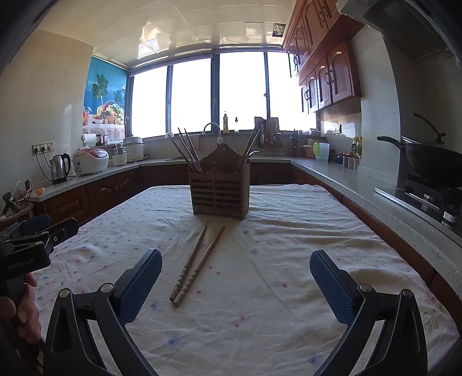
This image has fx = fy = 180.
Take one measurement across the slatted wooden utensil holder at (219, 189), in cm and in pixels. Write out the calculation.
Physical size ~ 19.2 cm
Edge pixels: (217, 215), (220, 144)
Size in the image = sqrt((220 - 217)**2 + (215 - 144)**2) = 71 px
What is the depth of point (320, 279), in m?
0.09
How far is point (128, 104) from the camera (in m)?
2.03
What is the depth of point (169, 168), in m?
1.56
